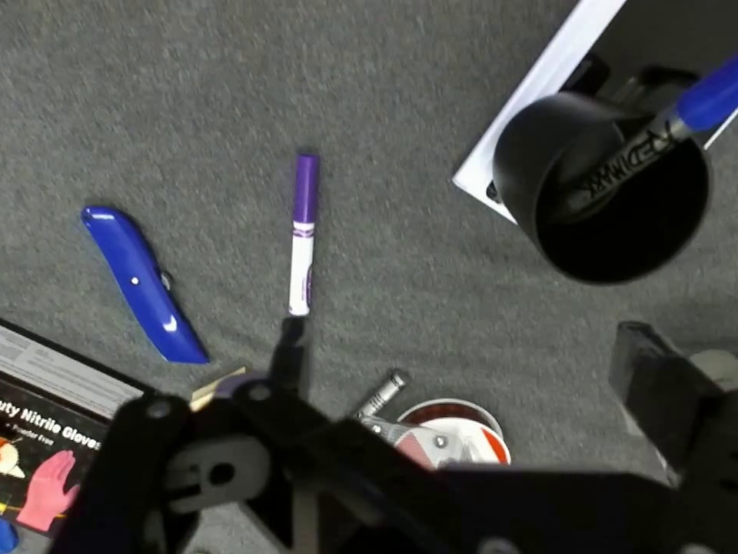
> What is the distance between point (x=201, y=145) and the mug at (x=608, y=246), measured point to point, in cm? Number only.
25.9
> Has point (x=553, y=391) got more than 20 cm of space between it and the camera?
Yes.
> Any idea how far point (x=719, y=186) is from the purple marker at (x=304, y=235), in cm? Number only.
28.4
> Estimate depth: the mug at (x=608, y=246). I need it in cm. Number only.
30.3
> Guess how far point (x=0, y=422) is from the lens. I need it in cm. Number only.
39.4
